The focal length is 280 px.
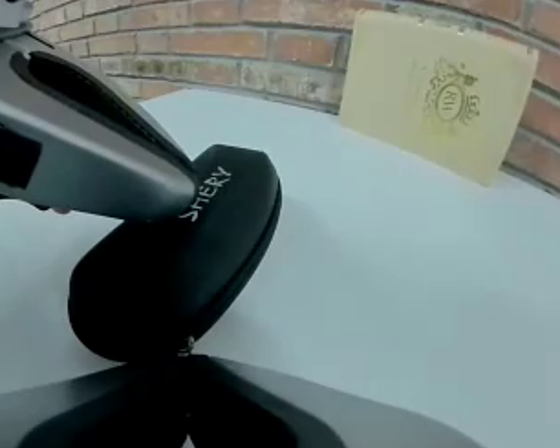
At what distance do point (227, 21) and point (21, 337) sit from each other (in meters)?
0.563

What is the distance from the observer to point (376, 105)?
37.4cm

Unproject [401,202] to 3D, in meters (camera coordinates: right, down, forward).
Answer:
(0.119, -0.021, 0.276)

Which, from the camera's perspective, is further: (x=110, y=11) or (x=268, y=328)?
(x=110, y=11)

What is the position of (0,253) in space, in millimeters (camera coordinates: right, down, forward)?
(-210, 24, 141)

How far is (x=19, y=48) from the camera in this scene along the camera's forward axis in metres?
0.068

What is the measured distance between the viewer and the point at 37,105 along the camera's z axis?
5.8cm

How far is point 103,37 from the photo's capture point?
1.879 ft

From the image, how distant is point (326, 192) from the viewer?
271 millimetres

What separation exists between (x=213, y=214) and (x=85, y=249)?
0.118 m

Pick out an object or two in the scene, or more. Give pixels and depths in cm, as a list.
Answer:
- case (191, 256): 10.4 cm

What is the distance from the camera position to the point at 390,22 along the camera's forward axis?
31.2 centimetres

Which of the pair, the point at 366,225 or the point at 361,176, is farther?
the point at 361,176

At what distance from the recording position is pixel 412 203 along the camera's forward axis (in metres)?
0.277

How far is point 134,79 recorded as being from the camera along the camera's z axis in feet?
2.005

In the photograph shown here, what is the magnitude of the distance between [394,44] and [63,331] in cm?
44.3

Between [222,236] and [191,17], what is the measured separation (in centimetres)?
56.4

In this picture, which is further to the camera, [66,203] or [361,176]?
[361,176]
